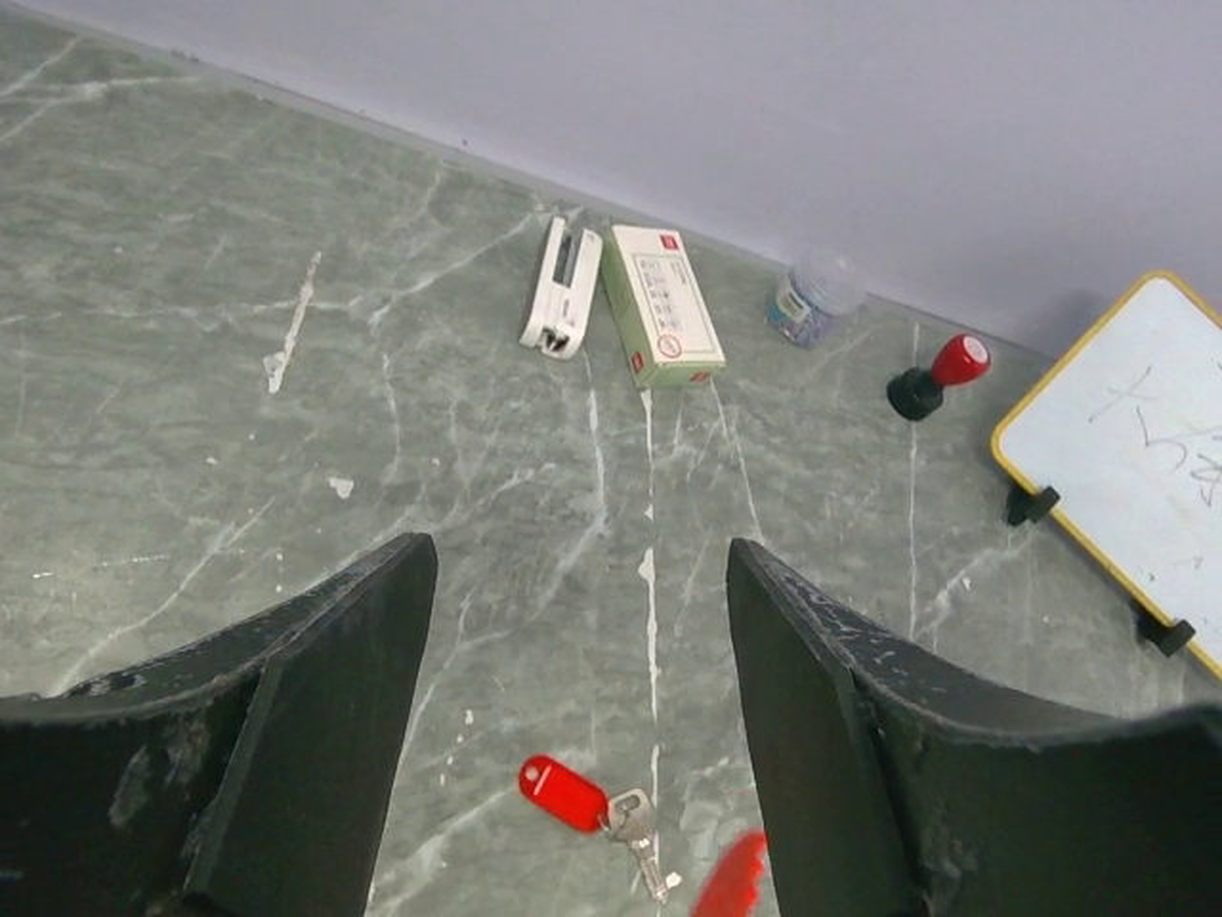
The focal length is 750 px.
Can you estimate how long the red-tagged key near x=548, y=784 is?
=> Approx. 0.047 m.
What's the grasp width for the red-tagged key near x=548, y=784?
=> Approx. 0.022 m.
In this picture, how far from the camera is the red-tagged key near x=548, y=784?
=> Approx. 0.360 m.
